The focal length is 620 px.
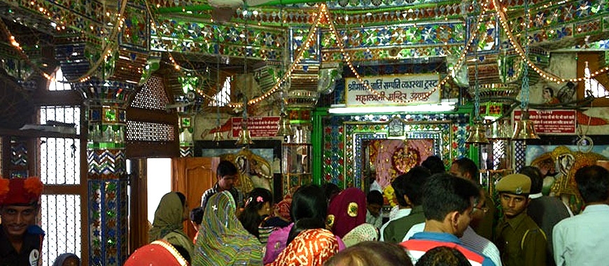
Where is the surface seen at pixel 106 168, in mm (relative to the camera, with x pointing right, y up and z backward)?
(-2169, -386, -6789)

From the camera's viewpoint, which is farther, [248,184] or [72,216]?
[248,184]

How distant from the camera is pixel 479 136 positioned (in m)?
6.59

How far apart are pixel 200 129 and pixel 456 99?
392cm

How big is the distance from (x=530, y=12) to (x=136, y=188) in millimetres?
5209

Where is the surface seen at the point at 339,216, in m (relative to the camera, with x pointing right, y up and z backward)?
(0.27, -0.64, -4.73)

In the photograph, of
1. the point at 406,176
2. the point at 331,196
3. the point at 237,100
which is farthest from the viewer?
the point at 237,100

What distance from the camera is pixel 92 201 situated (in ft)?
22.2

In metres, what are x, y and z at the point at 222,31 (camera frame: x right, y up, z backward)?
(-1.03, 1.28, -7.83)

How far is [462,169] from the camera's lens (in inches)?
186

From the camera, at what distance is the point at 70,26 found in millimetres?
5746

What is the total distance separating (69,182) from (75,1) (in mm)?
2297

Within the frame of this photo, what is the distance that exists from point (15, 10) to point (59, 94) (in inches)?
95.4

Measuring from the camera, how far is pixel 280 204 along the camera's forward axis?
16.7 ft

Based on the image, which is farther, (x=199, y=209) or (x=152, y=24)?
(x=152, y=24)

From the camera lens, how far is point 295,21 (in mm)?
8148

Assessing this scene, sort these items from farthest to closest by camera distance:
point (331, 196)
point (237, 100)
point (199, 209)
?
point (237, 100)
point (331, 196)
point (199, 209)

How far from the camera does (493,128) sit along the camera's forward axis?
8.08 metres

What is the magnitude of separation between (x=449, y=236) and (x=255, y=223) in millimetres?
2420

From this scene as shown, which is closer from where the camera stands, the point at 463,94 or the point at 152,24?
the point at 152,24

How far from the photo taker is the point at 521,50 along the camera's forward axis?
6113mm

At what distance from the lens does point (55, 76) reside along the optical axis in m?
7.42

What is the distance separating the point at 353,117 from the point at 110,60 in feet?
13.4
